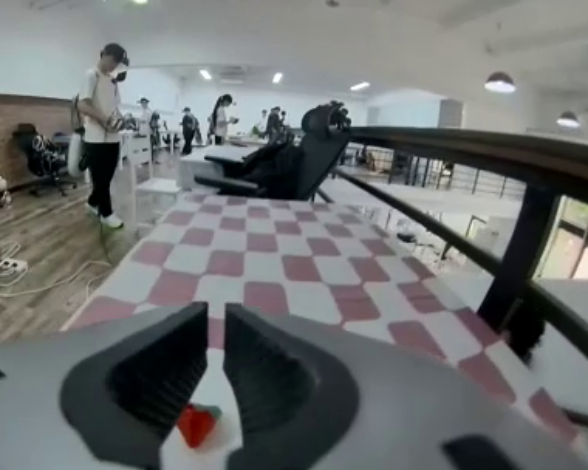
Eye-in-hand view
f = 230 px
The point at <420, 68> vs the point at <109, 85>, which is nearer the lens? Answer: the point at <109, 85>
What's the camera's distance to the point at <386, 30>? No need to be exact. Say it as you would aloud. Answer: ten feet
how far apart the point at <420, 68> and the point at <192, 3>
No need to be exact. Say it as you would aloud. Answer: fourteen feet
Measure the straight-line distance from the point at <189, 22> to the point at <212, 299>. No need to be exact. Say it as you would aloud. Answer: fourteen feet
